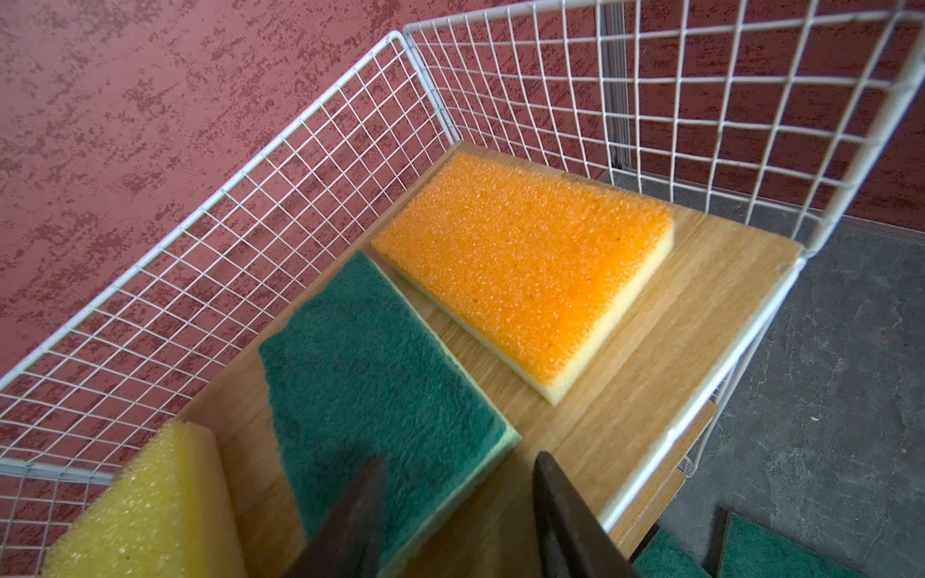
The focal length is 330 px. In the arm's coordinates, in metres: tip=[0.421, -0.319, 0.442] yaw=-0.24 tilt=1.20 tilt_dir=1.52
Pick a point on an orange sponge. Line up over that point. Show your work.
Orange sponge: at (521, 259)
Where the gripper would land: (455, 475)
Error right in the image: about 0.028 m
Error up in the image: about 0.065 m
Image right, in the arm's axes = (cos(yaw), sin(yaw)) = (cos(-0.24), sin(-0.24)) = (0.971, -0.238)
Image up, in the arm's axes = (-sin(yaw), cos(yaw)) = (0.238, 0.971)
Move = error right * image right + error up * image up = 0.028 * (0.971, -0.238) + 0.065 * (0.238, 0.971) = (0.043, 0.056) m
New position = tip + move = (0.421, -0.319) + (0.043, 0.056) = (0.464, -0.263) m
Distance to move = sqrt(0.043^2 + 0.056^2) = 0.071 m
Already lined up (within 0.02 m)? 0.071 >= 0.02, so no
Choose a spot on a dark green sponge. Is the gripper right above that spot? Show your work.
Dark green sponge: at (370, 370)
Where the gripper would land: (455, 475)
Error right in the image: about -0.032 m
Error up in the image: about 0.034 m
Image right, in the arm's axes = (cos(yaw), sin(yaw)) = (cos(-0.24), sin(-0.24)) = (0.971, -0.238)
Image up, in the arm's axes = (-sin(yaw), cos(yaw)) = (0.238, 0.971)
Move = error right * image right + error up * image up = -0.032 * (0.971, -0.238) + 0.034 * (0.238, 0.971) = (-0.023, 0.041) m
New position = tip + move = (0.421, -0.319) + (-0.023, 0.041) = (0.398, -0.278) m
Distance to move = sqrt((-0.023)^2 + 0.041^2) = 0.047 m
Lined up (within 0.02 m)? 0.047 >= 0.02, so no
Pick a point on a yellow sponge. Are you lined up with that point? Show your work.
Yellow sponge: at (150, 500)
Where the gripper would land: (455, 475)
Error right in the image: about -0.134 m
Error up in the image: about 0.002 m
Image right, in the arm's axes = (cos(yaw), sin(yaw)) = (cos(-0.24), sin(-0.24)) = (0.971, -0.238)
Image up, in the arm's axes = (-sin(yaw), cos(yaw)) = (0.238, 0.971)
Move = error right * image right + error up * image up = -0.134 * (0.971, -0.238) + 0.002 * (0.238, 0.971) = (-0.130, 0.034) m
New position = tip + move = (0.421, -0.319) + (-0.130, 0.034) = (0.291, -0.285) m
Distance to move = sqrt((-0.130)^2 + 0.034^2) = 0.134 m
Lined up (within 0.02 m)? 0.134 >= 0.02, so no
